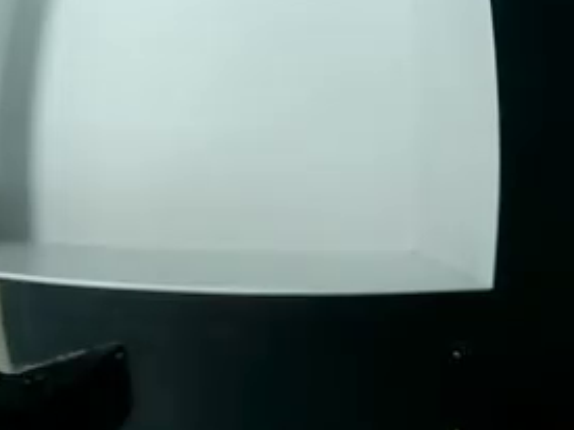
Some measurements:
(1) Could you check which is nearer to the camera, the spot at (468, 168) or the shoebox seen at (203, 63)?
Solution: spot at (468, 168)
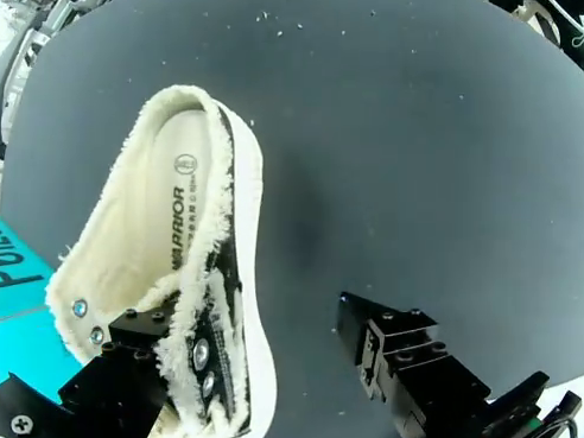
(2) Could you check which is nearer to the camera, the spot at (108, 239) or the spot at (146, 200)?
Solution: spot at (108, 239)
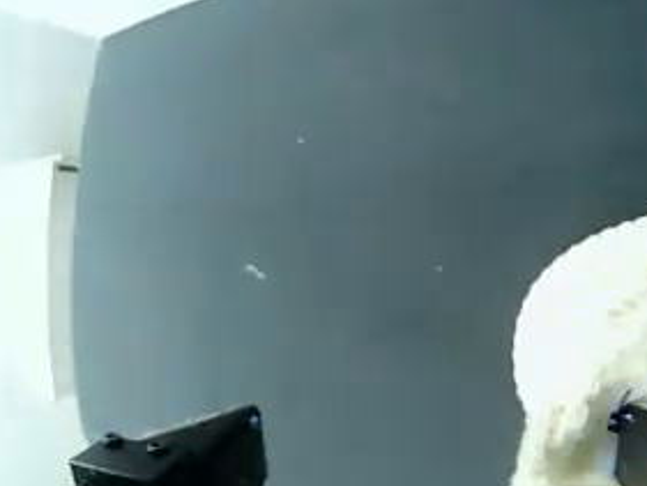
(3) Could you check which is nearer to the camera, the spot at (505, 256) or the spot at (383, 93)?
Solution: spot at (505, 256)
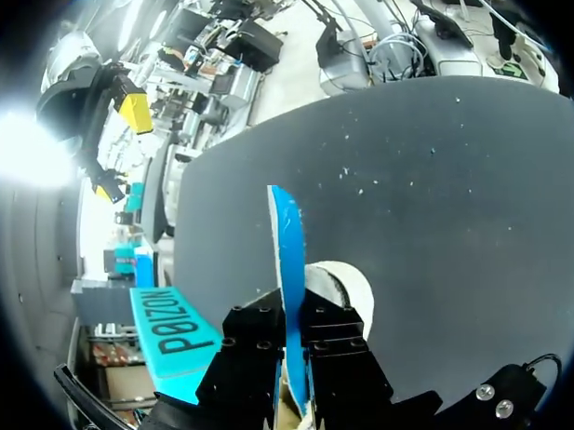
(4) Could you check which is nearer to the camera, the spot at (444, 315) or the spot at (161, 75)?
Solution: spot at (444, 315)
